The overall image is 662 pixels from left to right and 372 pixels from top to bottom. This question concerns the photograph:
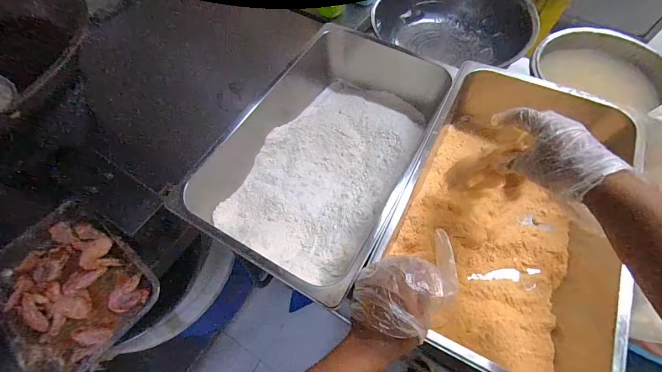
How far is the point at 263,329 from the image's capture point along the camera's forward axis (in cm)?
128.7

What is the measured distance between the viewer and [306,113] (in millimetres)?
744

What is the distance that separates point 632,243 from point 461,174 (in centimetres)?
25.5

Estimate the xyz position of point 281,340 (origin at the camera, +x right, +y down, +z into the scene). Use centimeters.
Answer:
(-20.6, 64.2, 130.6)

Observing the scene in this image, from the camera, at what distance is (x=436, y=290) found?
37.7 cm

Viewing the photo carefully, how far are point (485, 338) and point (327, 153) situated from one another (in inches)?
17.50

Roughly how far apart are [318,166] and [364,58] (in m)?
0.615

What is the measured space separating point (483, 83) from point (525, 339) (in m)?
0.504

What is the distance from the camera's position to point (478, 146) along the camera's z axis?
0.704 meters

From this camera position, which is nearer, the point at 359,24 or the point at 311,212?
the point at 311,212

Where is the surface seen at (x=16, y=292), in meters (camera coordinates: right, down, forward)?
(-0.534, 0.182, 0.535)

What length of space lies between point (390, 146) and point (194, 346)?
103.3cm

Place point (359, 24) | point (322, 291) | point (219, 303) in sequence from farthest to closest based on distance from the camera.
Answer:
point (219, 303), point (359, 24), point (322, 291)

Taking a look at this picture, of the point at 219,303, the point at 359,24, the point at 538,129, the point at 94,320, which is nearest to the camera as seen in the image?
the point at 538,129

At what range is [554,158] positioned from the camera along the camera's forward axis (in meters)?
0.349

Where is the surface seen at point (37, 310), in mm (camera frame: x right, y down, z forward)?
(-479, 204, 514)

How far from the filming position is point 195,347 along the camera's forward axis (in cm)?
115.0

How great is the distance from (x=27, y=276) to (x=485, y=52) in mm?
1102

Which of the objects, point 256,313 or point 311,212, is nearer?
point 311,212

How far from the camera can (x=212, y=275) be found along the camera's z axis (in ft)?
2.681

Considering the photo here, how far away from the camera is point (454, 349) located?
0.398 m

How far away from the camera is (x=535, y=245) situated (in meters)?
0.589

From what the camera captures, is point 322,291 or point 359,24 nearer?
point 322,291
